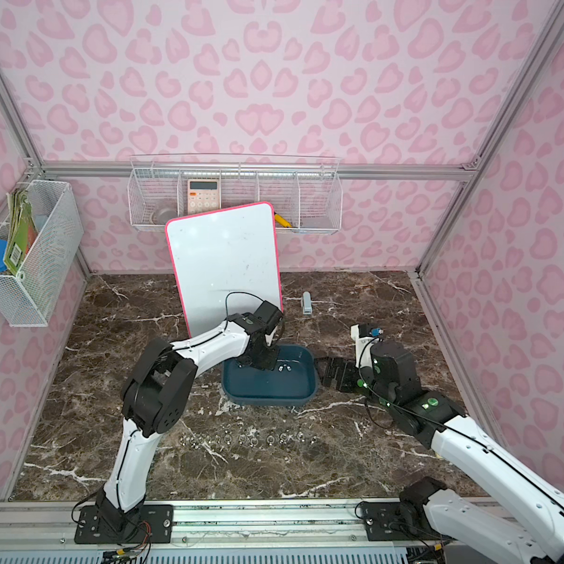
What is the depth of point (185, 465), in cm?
82.7
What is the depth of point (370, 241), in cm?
118.1
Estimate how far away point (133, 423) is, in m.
0.573
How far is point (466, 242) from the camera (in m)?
1.056
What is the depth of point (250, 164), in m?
0.973
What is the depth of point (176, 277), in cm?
90.4
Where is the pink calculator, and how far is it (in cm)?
(203, 194), 96.1 cm
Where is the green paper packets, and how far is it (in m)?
(27, 237), 0.747 m
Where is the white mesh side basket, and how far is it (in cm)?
(29, 297), 74.2 cm
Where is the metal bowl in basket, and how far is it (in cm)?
(159, 216), 94.7 cm
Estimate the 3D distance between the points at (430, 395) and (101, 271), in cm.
109.4
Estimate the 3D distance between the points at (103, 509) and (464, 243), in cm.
116.8
